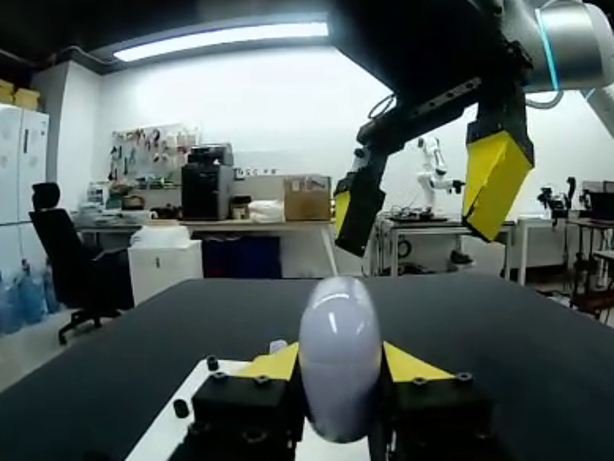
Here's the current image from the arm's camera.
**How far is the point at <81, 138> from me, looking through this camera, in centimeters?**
303.6 cm

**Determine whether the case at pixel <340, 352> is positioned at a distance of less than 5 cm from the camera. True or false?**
false

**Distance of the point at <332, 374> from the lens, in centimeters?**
8.8 cm

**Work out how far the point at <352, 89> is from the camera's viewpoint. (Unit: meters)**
3.006 m

